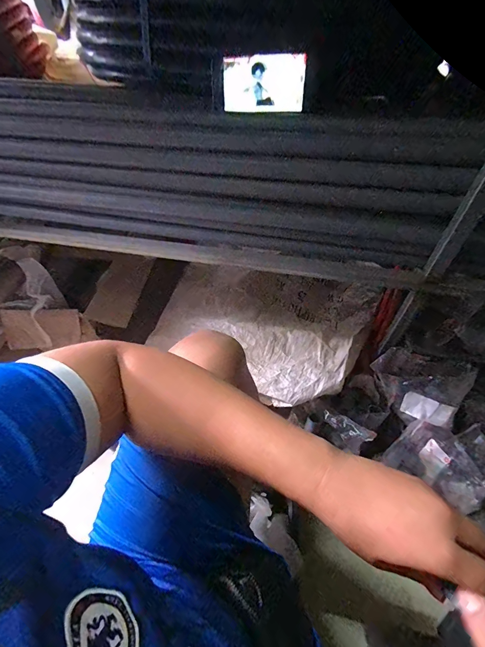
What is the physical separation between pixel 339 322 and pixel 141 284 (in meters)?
0.538

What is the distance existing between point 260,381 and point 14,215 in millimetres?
639

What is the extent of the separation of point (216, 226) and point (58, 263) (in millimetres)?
605

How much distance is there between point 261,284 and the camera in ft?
2.816

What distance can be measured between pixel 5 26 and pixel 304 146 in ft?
3.042

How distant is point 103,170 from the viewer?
59.6 centimetres

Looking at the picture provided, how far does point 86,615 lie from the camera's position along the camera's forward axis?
0.634 ft

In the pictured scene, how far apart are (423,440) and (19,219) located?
3.210 feet

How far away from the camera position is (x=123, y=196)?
0.607 metres

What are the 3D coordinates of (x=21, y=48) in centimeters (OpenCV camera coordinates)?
(-61.2, -76.1, 89.1)

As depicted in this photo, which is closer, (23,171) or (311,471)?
(311,471)

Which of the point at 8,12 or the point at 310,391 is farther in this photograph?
the point at 8,12

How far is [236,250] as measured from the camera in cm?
61.9

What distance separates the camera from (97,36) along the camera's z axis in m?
0.621

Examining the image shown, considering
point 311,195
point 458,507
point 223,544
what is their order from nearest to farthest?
point 223,544 → point 311,195 → point 458,507

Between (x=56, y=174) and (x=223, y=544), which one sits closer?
(x=223, y=544)

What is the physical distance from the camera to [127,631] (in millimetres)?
207

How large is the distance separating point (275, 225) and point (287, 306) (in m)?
0.287

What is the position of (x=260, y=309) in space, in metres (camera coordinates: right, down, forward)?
(0.046, -0.035, 0.808)

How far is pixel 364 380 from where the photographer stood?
747 mm

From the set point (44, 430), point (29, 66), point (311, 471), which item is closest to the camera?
point (44, 430)

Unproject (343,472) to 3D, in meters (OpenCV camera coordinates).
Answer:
(0.081, 0.120, 0.260)

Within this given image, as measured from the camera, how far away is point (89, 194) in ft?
2.034
